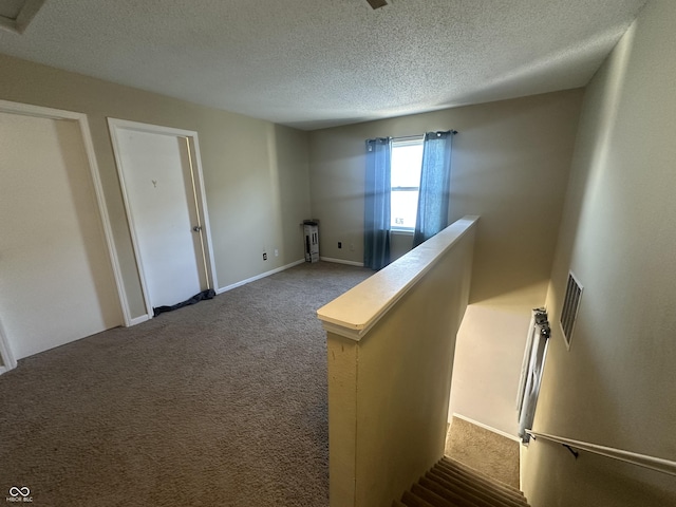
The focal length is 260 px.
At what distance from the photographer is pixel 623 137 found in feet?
5.10

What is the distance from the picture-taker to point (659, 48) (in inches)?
49.9

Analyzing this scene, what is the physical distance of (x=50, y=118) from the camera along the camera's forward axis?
2.18 metres

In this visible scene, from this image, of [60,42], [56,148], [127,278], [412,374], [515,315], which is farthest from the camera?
[515,315]

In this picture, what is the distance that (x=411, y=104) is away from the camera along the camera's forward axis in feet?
10.8

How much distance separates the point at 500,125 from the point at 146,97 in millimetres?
4076

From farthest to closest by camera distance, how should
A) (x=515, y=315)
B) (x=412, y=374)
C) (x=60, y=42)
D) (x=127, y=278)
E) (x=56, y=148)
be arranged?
(x=515, y=315) > (x=127, y=278) > (x=56, y=148) > (x=60, y=42) > (x=412, y=374)

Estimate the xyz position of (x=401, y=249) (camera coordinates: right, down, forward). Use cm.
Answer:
(107, -6, 431)

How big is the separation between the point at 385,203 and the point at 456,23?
2654 mm

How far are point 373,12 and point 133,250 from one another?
2995mm

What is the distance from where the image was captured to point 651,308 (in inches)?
39.6

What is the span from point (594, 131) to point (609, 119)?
1.45 feet

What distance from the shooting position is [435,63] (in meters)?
2.16

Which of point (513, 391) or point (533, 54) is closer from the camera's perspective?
point (533, 54)

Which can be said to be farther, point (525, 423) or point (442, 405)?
point (525, 423)

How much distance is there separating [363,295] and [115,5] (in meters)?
2.06

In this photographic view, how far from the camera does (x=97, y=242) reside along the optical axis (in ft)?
8.31

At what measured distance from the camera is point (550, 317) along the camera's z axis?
9.20ft

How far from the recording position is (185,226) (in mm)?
3242

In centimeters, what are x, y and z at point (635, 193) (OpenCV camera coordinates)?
(150, -30, 130)

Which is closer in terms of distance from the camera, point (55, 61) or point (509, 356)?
point (55, 61)

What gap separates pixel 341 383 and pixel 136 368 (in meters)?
2.12

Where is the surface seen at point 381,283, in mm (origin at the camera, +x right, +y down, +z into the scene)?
(187, 128, 1098)
